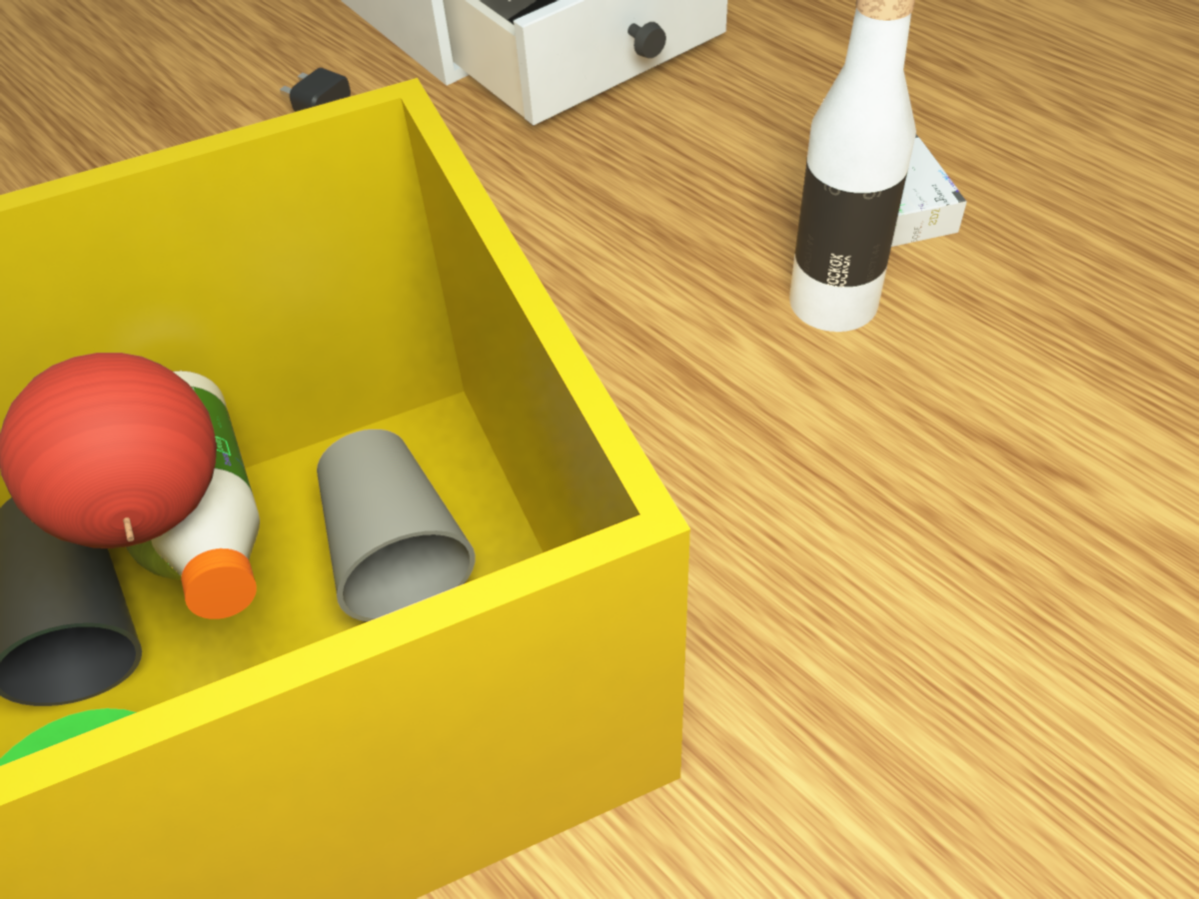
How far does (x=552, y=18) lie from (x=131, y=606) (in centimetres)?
50.8

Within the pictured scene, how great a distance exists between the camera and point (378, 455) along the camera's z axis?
0.586 m

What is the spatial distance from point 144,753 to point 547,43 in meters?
0.640

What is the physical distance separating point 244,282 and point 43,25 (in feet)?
2.073

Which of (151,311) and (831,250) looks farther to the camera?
(831,250)

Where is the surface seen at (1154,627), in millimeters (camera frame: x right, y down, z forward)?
(296, 95, 577)

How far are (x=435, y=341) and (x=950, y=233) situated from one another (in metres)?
0.381

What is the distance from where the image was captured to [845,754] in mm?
542

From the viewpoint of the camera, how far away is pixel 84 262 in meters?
0.523

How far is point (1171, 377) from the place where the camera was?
68.5 cm

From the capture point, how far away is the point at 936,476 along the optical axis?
645 millimetres

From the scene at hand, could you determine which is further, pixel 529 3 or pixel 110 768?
pixel 529 3

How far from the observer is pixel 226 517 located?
49.4cm

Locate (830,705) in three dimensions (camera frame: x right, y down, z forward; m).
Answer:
(0.119, 0.132, 0.558)

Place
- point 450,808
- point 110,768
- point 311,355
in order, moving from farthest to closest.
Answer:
point 311,355 > point 450,808 > point 110,768

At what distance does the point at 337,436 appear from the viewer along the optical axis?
681mm

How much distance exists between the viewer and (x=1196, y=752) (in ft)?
1.754
